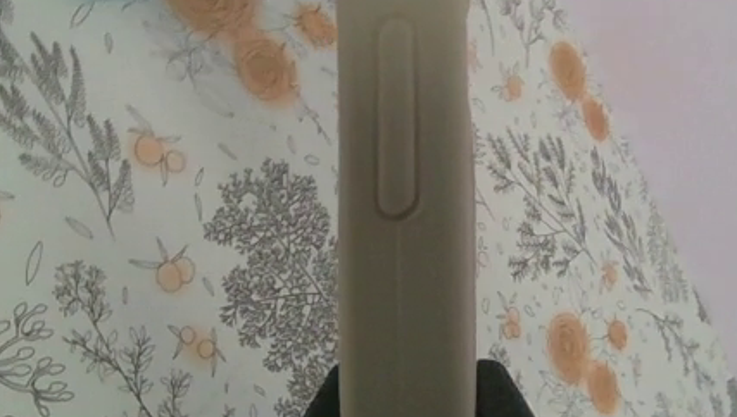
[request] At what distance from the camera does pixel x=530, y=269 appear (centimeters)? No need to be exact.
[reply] 42 centimeters
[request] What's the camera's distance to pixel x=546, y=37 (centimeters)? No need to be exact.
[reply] 47 centimeters
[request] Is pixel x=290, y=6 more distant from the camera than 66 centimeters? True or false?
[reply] false
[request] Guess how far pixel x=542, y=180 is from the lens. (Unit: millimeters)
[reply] 442 millimeters
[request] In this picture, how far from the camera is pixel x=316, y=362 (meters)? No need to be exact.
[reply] 0.32 meters
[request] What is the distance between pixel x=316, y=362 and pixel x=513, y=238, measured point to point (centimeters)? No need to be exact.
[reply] 15 centimeters
